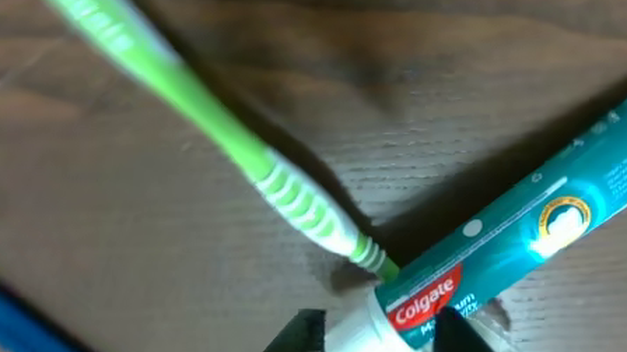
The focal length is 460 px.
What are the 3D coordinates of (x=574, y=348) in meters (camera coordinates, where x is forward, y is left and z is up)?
(0.158, -0.096, -0.064)

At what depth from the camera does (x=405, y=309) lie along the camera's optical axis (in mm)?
127

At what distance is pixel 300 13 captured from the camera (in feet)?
0.412

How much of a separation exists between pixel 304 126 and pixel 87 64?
6.4 cm

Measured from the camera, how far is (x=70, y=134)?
146mm

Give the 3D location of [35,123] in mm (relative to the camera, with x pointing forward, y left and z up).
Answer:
(146, 83, 16)

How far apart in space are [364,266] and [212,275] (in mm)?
53

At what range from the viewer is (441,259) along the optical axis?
12.8 centimetres

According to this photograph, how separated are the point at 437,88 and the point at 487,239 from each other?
0.046m

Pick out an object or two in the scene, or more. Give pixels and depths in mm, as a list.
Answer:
- green toothbrush (198,113): 131 mm
- teal toothpaste tube (561,218): 117 mm

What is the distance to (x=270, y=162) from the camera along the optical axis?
13.0 centimetres

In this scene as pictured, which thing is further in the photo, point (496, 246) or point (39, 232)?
point (39, 232)

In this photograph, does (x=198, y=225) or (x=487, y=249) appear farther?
(x=198, y=225)

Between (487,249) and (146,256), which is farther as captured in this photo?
(146,256)

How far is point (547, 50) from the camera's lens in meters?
0.122

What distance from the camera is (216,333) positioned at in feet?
0.553

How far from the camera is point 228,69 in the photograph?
0.438 ft

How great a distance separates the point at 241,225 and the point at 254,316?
36 millimetres
